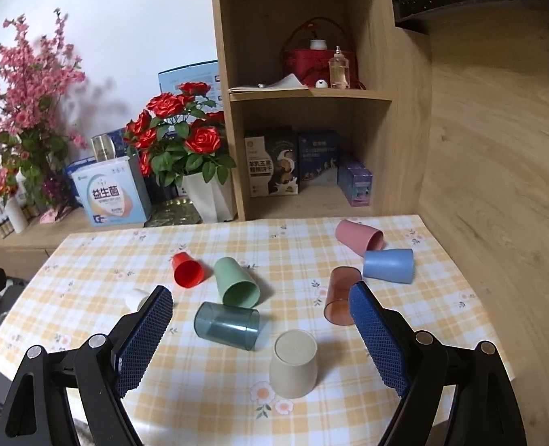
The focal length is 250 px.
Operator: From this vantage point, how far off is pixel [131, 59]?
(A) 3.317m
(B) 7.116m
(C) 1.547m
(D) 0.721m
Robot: (D)
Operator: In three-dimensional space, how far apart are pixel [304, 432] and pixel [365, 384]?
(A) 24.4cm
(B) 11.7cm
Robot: (B)
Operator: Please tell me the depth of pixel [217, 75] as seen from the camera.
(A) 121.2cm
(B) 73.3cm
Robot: (B)
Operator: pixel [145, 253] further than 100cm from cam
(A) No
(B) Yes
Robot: (A)
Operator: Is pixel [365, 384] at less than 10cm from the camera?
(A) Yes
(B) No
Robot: (B)
